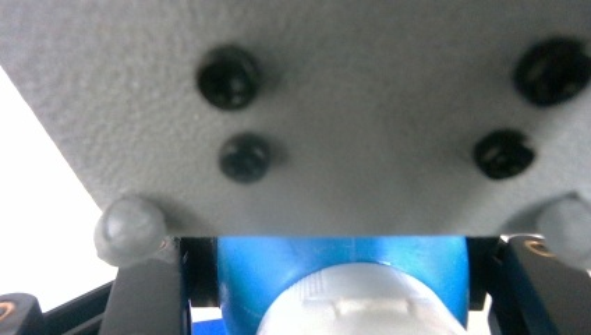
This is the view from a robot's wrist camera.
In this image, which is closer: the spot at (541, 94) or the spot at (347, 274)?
spot at (541, 94)
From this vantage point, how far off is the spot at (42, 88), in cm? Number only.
3.8
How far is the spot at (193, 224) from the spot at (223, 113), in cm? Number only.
2.2
